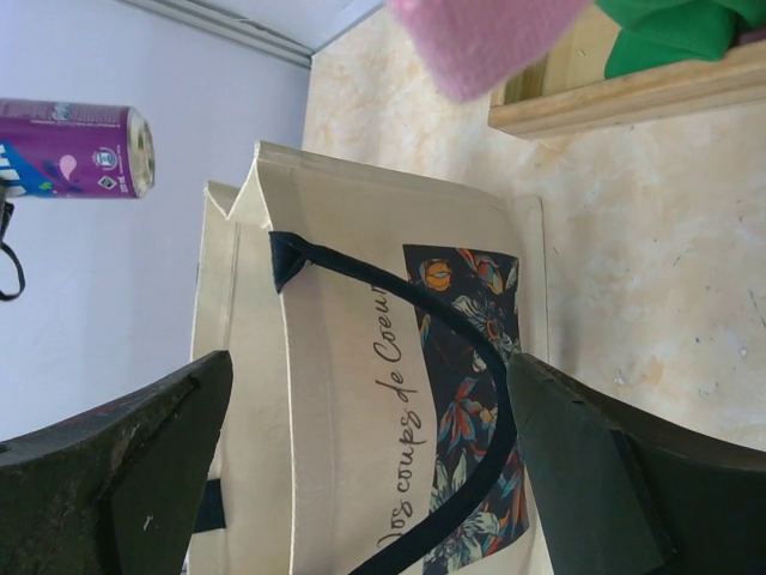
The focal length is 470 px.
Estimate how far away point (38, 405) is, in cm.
74.5
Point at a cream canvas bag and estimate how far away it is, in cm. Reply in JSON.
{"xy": [363, 418], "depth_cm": 26.5}
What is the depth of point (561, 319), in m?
0.397
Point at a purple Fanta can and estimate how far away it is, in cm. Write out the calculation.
Location: (62, 150)
Edge pixels: (77, 104), (77, 197)
Span in the image = 197 − 104 = 93 px
Physical span ≈ 6.1 cm
Depth = focal length × physical span / span in the image = 470 × 6.1 / 93 = 30.8 cm
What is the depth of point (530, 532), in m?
0.391
